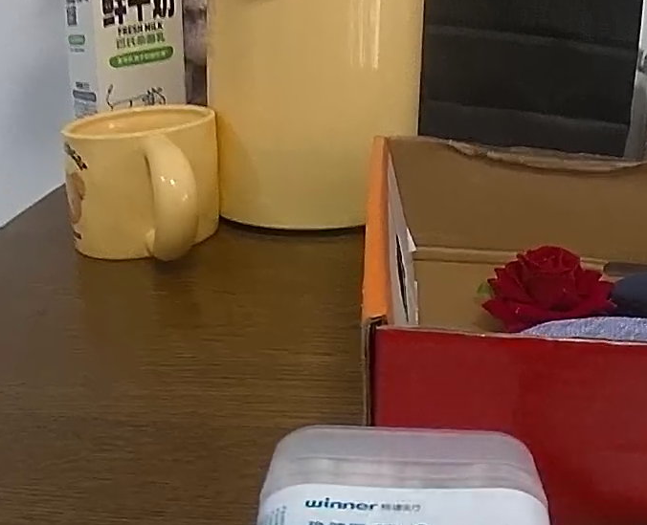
Operator: how far away is the milk carton from the camera in this shot
Answer in cm. Leave out the unit.
Robot: 49.2
Operator: Say the depth of the tall yellow jug. Answer in cm. Leave out the unit.
Robot: 40.7
